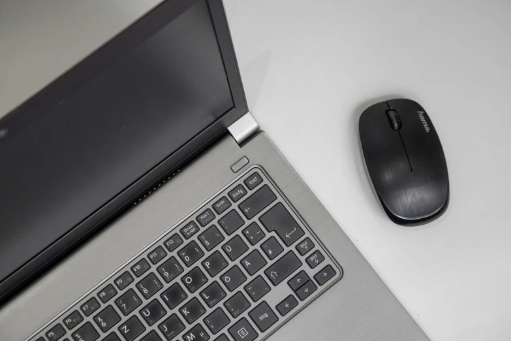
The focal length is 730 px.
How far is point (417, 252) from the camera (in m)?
0.57
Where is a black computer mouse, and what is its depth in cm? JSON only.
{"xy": [404, 160], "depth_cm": 57.2}
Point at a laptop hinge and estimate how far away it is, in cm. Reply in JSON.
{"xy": [243, 128], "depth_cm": 57.6}
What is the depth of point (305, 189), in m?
0.57
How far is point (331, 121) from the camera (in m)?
0.60
